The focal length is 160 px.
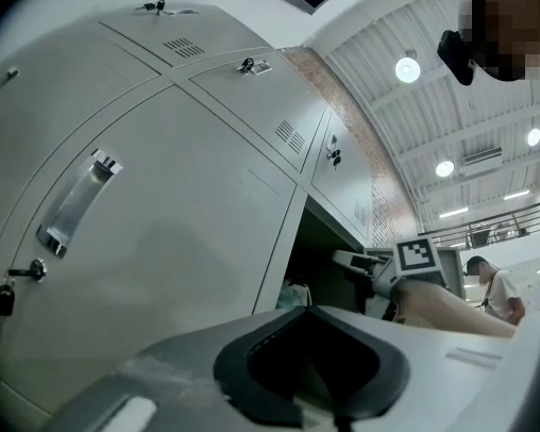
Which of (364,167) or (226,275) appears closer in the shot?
(226,275)

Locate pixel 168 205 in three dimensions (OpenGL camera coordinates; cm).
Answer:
(-10.7, 1.1, -16.0)

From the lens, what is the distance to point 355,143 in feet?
1.873

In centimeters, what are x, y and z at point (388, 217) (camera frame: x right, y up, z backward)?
(158.6, -1.0, -180.3)

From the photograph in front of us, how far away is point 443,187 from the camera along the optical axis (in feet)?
10.201

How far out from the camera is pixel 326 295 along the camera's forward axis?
0.418m

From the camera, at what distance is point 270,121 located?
0.952 feet

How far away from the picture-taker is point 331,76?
2.266m

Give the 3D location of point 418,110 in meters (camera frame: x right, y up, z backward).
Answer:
(3.374, 2.621, -2.434)

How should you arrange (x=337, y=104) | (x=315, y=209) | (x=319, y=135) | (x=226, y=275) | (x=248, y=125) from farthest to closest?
(x=337, y=104), (x=319, y=135), (x=315, y=209), (x=248, y=125), (x=226, y=275)

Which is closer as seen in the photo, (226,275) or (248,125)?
(226,275)

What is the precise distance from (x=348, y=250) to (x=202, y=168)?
15.83 inches

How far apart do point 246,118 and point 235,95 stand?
0.056 meters

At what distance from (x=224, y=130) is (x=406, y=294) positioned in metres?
0.353

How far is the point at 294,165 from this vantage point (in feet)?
0.974

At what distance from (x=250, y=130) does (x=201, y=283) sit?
9.24 inches

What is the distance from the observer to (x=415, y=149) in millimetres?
3063

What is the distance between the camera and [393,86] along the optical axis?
243.2 centimetres

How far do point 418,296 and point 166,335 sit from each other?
297mm

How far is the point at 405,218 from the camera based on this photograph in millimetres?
2553

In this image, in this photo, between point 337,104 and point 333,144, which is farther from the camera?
point 337,104

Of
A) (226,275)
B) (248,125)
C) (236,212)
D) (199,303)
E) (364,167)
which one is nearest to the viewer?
(199,303)

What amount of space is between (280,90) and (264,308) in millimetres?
458
